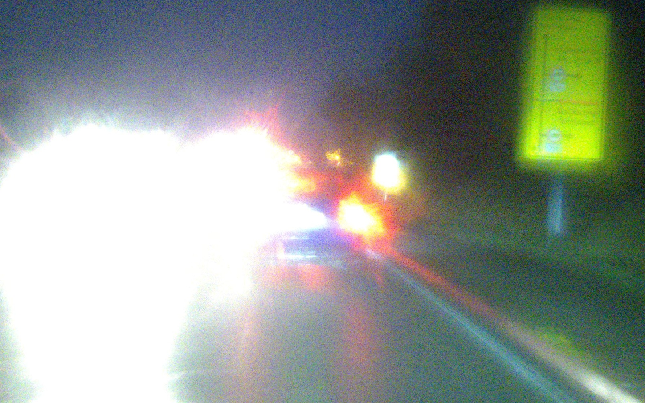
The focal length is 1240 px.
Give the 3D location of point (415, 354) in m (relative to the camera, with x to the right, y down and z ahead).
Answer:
(0.84, 1.37, 11.24)

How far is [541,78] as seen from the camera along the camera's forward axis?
93.7 feet

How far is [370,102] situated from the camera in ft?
209

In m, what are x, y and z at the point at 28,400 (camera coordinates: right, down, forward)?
(-2.05, 1.38, 8.66)

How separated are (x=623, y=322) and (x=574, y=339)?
1212mm

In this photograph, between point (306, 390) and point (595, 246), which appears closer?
point (306, 390)

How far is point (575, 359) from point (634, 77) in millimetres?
19430

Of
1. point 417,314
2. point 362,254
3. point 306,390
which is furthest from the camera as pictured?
point 362,254

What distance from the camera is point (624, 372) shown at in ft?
30.8

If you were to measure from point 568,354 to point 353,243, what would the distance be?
21.9 feet

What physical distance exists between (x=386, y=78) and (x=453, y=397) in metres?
55.3

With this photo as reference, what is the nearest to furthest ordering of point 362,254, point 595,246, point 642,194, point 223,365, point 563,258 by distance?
point 223,365 → point 362,254 → point 563,258 → point 595,246 → point 642,194

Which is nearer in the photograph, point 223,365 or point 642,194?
point 223,365

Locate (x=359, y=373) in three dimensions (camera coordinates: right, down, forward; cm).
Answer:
(29, 134, 971)

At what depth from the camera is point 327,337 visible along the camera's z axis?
465 inches

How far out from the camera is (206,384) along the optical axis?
31.1 feet

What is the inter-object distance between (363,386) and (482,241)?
66.6ft

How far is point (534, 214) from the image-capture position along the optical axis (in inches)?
1325

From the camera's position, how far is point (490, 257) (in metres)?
28.8

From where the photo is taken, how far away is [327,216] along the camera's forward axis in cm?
1678

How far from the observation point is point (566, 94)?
93.7ft

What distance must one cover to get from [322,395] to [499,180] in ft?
67.0

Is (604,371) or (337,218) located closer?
(604,371)
